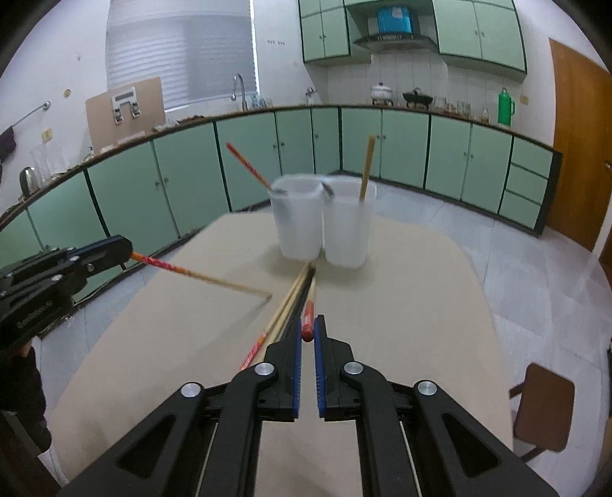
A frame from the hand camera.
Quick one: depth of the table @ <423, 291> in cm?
30 cm
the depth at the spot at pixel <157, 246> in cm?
131 cm
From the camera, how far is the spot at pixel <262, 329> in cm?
28 cm
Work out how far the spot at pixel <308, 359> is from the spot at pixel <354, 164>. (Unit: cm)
239 cm
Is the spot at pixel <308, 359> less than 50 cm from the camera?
Yes
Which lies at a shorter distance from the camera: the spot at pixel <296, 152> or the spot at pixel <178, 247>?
The spot at pixel <178, 247>
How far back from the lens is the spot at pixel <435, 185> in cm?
183 cm
